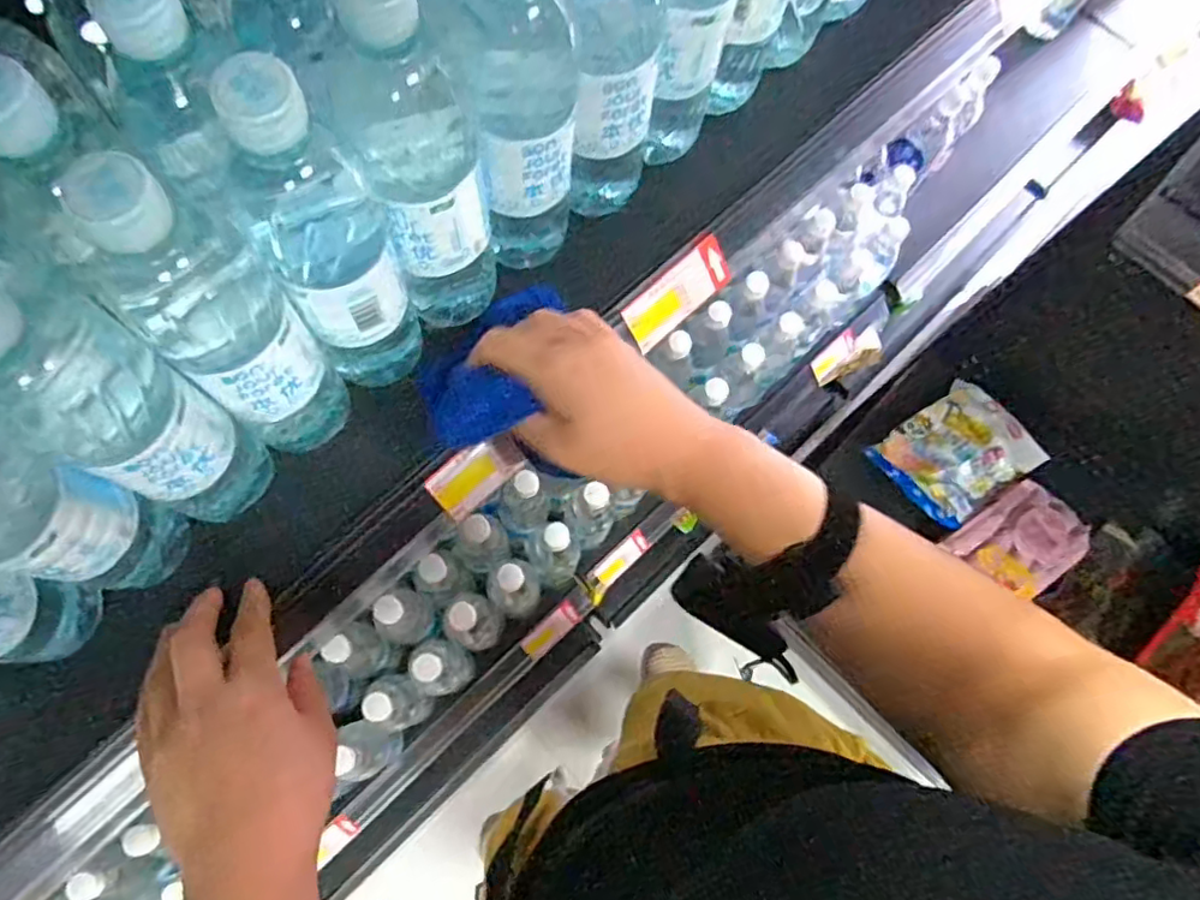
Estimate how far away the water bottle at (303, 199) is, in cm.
36.0
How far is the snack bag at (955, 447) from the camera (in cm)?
105.1
